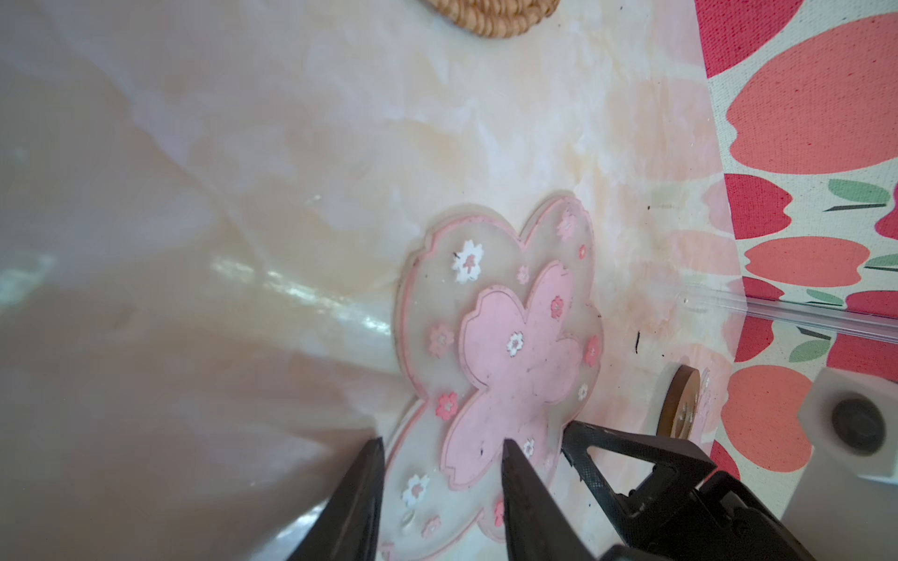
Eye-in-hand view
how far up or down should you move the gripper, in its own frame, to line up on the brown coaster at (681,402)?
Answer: down 16.5 cm
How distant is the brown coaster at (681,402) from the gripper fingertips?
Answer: approx. 33.8 cm
